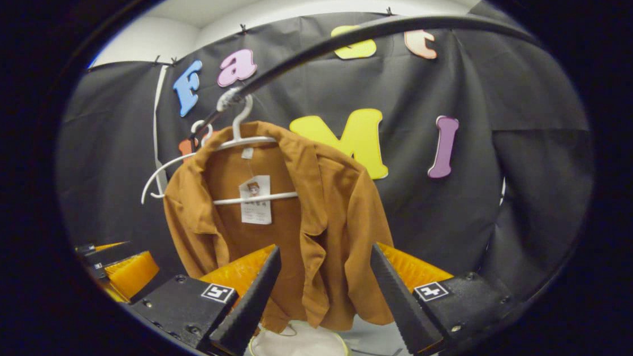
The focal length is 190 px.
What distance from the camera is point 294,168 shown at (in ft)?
0.77

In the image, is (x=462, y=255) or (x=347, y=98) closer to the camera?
(x=347, y=98)

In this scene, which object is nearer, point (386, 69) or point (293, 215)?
point (293, 215)

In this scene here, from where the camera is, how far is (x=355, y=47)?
1.966ft

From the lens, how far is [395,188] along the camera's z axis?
70.7 cm

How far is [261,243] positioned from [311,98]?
2.023 feet

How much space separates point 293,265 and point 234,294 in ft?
0.90

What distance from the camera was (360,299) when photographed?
0.973ft

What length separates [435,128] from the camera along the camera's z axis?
641mm

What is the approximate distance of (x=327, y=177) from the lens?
10.31 inches

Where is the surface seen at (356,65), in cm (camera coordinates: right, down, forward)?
(16.4, -54.4, 61.9)

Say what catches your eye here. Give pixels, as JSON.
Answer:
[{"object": "hamper", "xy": [300, 349]}]

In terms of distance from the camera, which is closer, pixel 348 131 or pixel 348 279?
pixel 348 279

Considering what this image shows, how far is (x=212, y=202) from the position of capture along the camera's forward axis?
0.855ft

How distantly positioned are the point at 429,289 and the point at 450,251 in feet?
3.50

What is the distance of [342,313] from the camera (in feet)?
1.05

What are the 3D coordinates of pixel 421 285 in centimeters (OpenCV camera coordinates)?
(6.0, 7.2, 7.5)

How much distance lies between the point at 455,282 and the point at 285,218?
0.862ft
